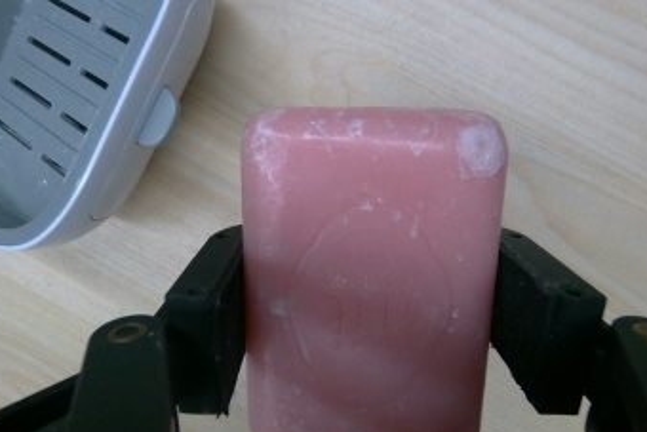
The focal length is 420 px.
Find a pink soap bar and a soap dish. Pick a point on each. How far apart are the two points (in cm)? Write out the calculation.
Pink soap bar: pixel (375, 181), depth ≈ 7.2 cm
Soap dish: pixel (63, 73), depth ≈ 14.4 cm
Difference across the image ≈ 11.1 cm
Depth difference = 14.4 - 7.2 = 7.2 cm
Straight-line distance = √(difference across the image² + depth difference²) = √(11.1² + 7.2²) = 13.2 cm
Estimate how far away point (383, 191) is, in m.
0.072
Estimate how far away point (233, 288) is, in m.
0.077
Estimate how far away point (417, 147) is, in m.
0.071
